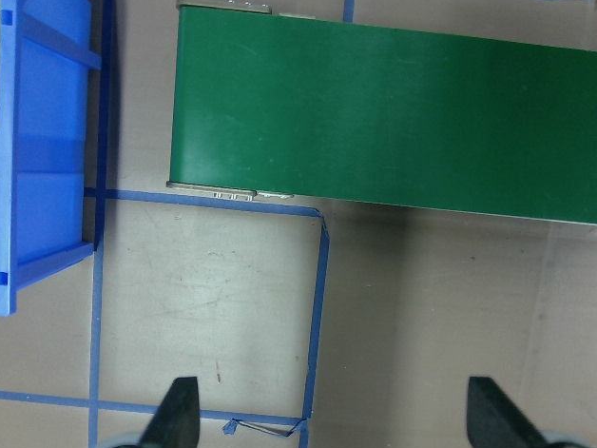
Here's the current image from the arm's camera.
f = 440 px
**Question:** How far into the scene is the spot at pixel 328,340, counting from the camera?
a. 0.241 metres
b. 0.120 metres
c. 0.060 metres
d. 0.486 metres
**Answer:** d

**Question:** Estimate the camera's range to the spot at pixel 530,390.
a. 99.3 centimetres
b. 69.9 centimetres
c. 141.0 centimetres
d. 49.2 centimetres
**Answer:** d

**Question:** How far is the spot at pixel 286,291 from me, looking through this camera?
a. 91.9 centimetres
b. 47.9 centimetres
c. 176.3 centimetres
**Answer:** b

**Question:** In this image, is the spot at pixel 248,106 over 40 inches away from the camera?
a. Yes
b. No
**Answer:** b

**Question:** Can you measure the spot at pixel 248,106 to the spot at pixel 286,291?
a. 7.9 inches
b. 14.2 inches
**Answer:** a

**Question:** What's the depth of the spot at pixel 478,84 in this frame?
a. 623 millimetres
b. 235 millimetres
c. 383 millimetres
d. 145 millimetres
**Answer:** c

